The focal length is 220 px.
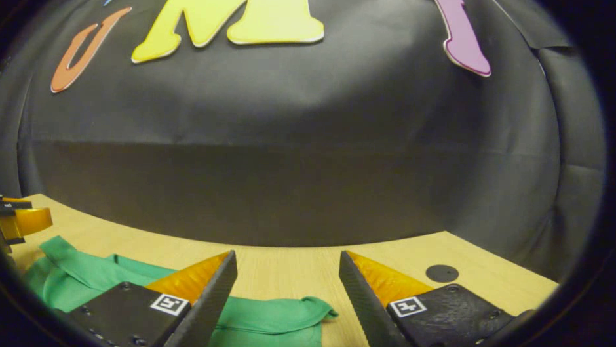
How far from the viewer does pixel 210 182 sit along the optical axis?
0.893 ft

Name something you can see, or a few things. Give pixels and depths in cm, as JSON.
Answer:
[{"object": "dark round cap", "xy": [442, 272], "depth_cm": 23.7}]

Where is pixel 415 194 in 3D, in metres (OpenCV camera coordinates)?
(0.181, 0.041, 0.321)

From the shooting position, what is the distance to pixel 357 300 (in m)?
0.10

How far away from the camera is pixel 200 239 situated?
0.31 meters

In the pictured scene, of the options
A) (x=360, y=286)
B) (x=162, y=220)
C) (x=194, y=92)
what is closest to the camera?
(x=360, y=286)

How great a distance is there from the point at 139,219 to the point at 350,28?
0.51 meters

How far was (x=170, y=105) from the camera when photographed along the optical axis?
0.24 m

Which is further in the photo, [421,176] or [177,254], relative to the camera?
[421,176]

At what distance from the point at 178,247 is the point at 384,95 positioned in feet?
1.35

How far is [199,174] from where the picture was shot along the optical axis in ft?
0.87

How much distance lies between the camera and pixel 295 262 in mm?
288

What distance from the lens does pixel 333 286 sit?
0.760 feet

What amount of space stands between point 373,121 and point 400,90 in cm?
7.1

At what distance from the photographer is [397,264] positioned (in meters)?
0.28

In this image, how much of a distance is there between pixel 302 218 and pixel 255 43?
304 millimetres

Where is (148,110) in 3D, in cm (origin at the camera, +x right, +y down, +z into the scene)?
(-23.6, -10.5, 23.3)

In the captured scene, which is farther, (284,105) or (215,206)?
(215,206)
